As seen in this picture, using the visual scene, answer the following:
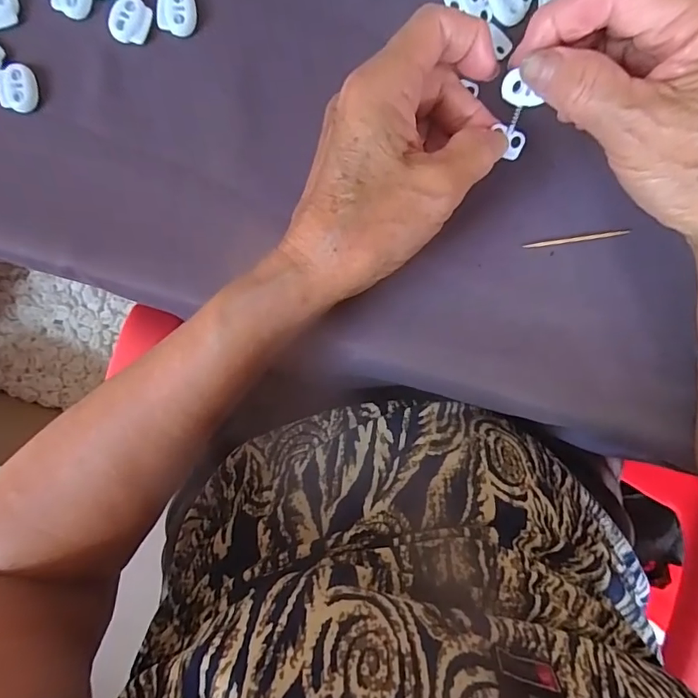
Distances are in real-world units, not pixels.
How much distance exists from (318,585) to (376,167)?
17.3cm

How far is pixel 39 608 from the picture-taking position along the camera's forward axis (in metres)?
0.208

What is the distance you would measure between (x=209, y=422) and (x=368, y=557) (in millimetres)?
99

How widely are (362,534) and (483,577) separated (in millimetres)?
61

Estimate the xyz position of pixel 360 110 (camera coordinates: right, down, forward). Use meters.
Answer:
(0.004, -0.093, 0.198)

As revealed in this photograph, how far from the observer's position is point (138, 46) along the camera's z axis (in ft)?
0.852

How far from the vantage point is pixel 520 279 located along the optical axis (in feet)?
0.909

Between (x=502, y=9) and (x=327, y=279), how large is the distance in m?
0.185

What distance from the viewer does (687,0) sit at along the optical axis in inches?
7.23

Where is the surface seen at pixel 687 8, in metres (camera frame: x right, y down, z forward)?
(0.121, -0.122, 0.184)

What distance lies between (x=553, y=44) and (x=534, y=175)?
73 millimetres

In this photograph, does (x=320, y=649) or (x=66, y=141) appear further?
(x=66, y=141)

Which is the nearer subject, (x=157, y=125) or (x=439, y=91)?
(x=439, y=91)

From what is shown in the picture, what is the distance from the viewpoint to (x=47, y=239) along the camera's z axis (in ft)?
0.856

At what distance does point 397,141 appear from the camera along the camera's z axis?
0.201 metres

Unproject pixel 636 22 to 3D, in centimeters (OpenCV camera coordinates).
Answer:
(10.9, -12.4, 19.5)

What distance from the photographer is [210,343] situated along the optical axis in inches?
8.26

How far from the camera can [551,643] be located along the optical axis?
0.642ft

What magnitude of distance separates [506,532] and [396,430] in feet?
0.270

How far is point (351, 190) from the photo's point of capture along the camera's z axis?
19.8 cm

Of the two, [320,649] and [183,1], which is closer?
[320,649]

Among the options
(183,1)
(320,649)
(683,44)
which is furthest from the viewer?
(183,1)

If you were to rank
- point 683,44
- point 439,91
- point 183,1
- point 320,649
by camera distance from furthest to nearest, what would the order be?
point 183,1 → point 439,91 → point 683,44 → point 320,649
